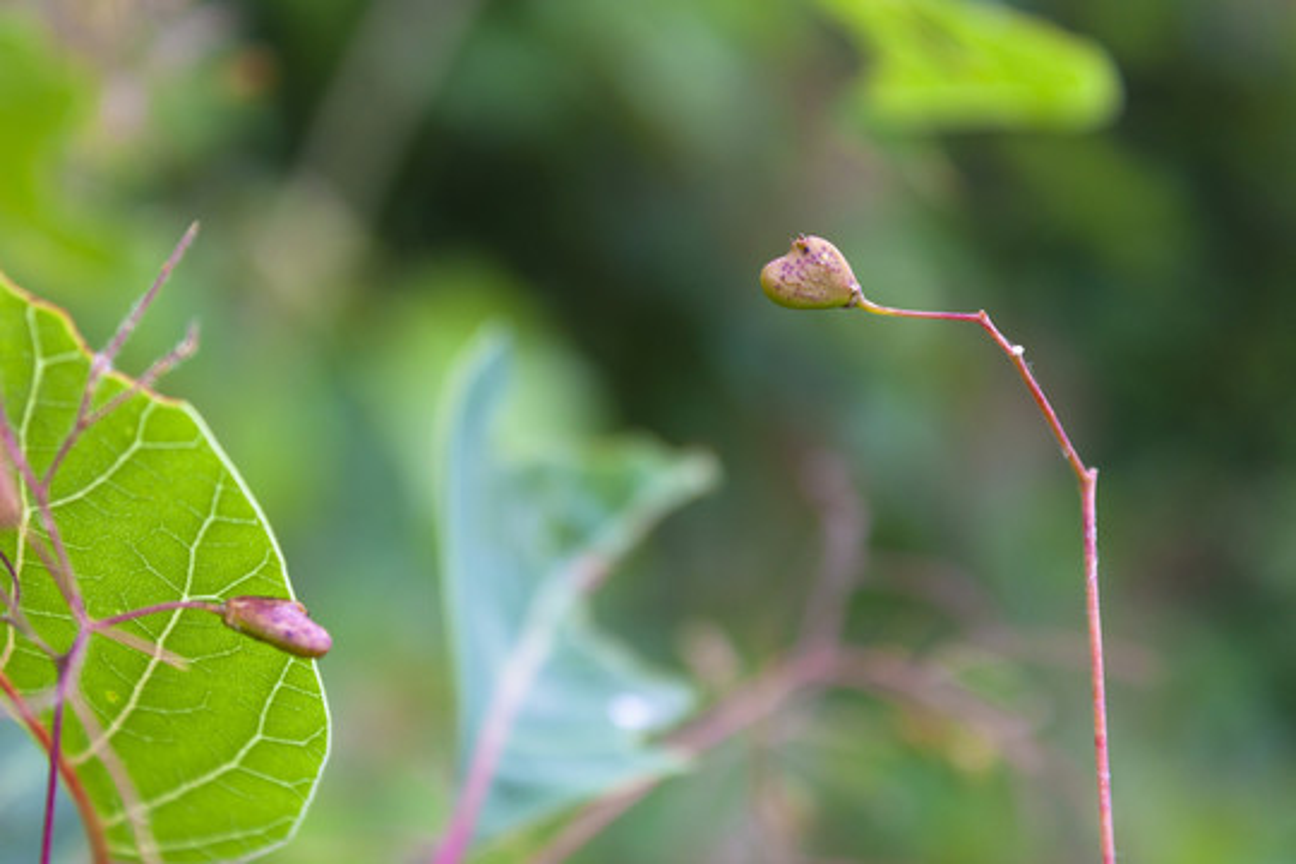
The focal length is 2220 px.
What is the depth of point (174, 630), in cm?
14.0
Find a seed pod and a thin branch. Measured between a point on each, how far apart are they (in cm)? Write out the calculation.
Seed pod: at (277, 625), depth ≈ 12.6 cm
Thin branch: at (116, 349), depth ≈ 13.2 cm
Difference across the image ≈ 1.9 cm
Depth difference = 13.2 - 12.6 = 0.6 cm
Straight-line distance = sqrt(difference across the image^2 + depth difference^2) = sqrt(1.9^2 + 0.6^2) = 2.0 cm
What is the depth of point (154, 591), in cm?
13.9
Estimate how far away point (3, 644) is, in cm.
13.9
